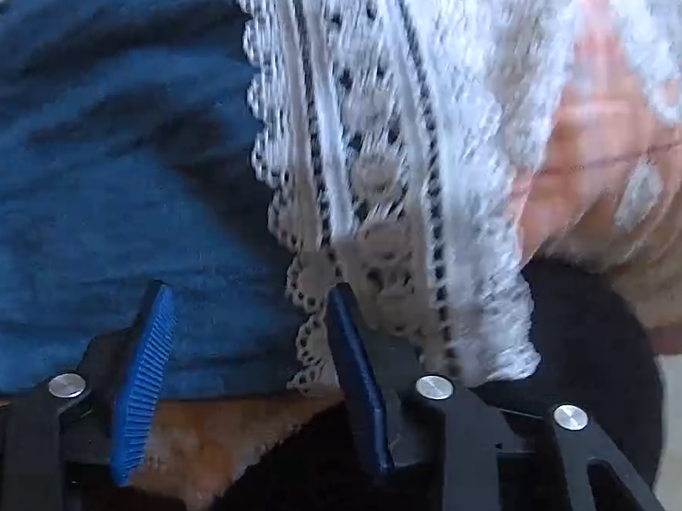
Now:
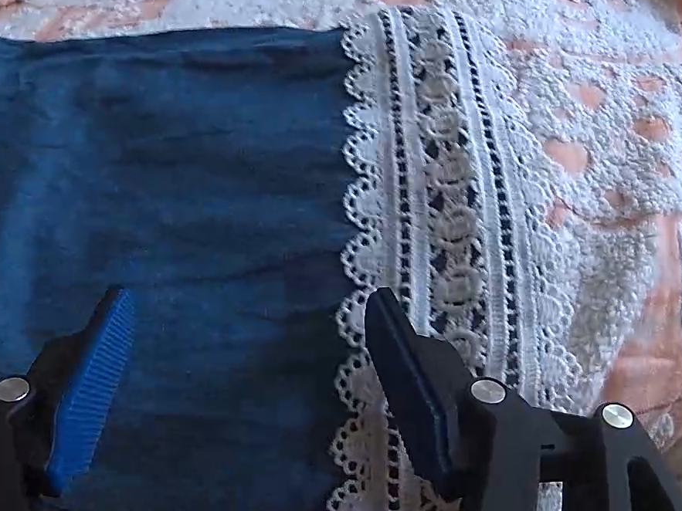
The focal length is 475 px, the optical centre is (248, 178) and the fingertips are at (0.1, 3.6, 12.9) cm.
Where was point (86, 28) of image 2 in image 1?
out of view
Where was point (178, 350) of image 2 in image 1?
[126, 217]
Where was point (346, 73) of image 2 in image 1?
out of view
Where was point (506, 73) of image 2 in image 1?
out of view
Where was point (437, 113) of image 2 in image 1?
out of view
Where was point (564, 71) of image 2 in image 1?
out of view
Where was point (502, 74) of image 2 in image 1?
out of view
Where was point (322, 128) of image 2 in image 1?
out of view
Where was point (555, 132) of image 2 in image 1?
out of view
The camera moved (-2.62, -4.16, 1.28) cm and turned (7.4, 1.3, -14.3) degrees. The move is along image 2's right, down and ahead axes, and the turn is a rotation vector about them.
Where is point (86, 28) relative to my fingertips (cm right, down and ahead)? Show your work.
In image 1: out of view, so can't triangulate
Estimated depth ≈ 31.0 cm
Right of the camera ≈ -11.5 cm
Down from the camera ≈ -10.7 cm
Offset = (right, down, depth) - fingertips = (-11.5, -10.7, 31.0) - (0.1, 3.6, 12.9) = (-11.6, -14.3, 18.1) cm
Between the fingers? no
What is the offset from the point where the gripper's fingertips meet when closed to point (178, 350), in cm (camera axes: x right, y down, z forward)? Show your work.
In image 1: (126, 217)
Lens distortion: too large to triangulate
Estimated depth ≈ 14.6 cm
Right of the camera ≈ -2.3 cm
Down from the camera ≈ 5.6 cm
Offset = (right, down, depth) - fingertips = (-2.3, 5.6, 14.6) - (0.1, 3.6, 12.9) = (-2.4, 2.0, 1.7) cm
Between the fingers? no
